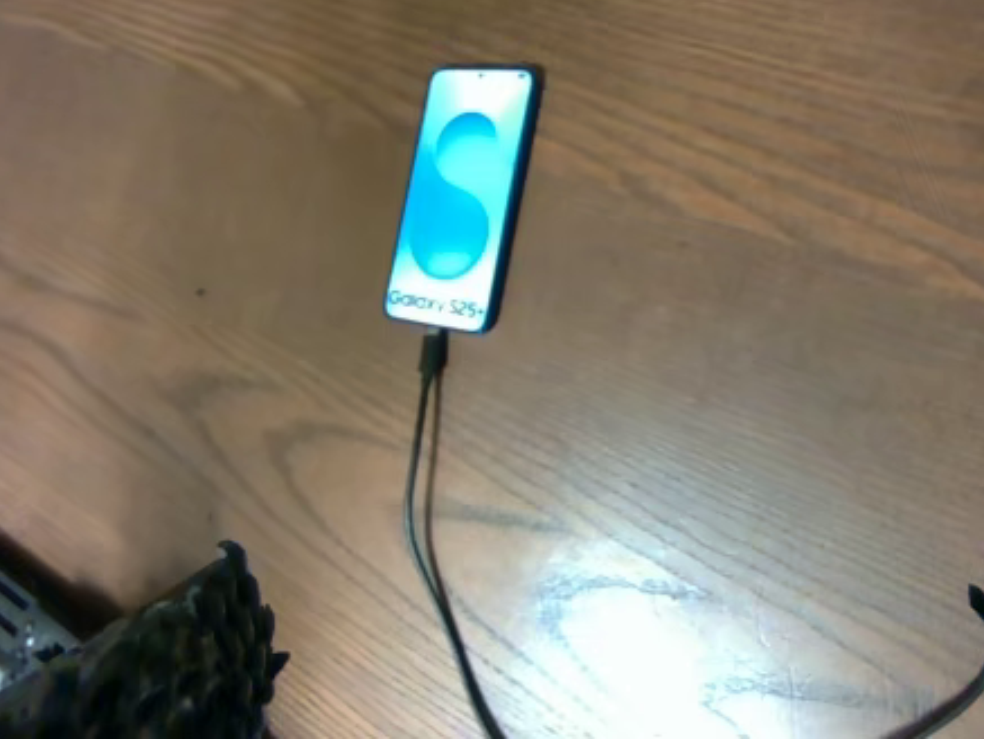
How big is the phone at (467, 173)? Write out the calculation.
True size ≈ 15.6 cm
Edges: (438, 324), (489, 65)
Apparent size = √((489 − 438)² + (324 − 65)²) = 264 px
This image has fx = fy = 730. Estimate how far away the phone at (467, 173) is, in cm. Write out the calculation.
Depth = focal length × true size ÷ apparent size = 730 × 15.6 ÷ 264 = 43.1 cm
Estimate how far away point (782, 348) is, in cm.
36.2
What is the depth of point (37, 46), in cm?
61.1
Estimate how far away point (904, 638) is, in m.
0.327
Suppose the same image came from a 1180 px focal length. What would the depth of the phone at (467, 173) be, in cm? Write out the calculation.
Depth = focal length × true size ÷ apparent size = 1180 × 15.6 ÷ 264 = 69.7 cm
